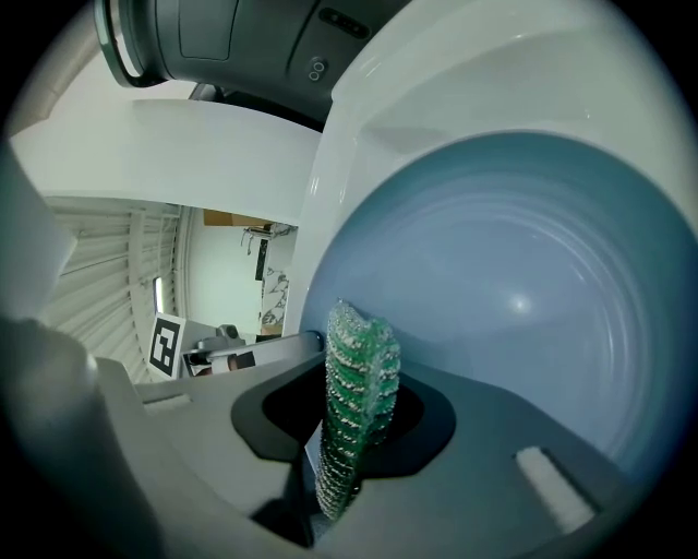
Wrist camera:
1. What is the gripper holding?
A shiny green scrubber
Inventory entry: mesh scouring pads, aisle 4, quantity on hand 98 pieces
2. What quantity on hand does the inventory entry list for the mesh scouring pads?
The entry lists 98 pieces on hand.
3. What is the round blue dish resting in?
A white sink or basin
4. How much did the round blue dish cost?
The photo can't show what the dish cost, so I can't tell.
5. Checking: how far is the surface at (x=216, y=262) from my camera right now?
The camera is 105.8 in from the surface at (x=216, y=262).
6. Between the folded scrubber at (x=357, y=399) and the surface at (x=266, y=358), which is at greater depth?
The surface at (x=266, y=358) is further.
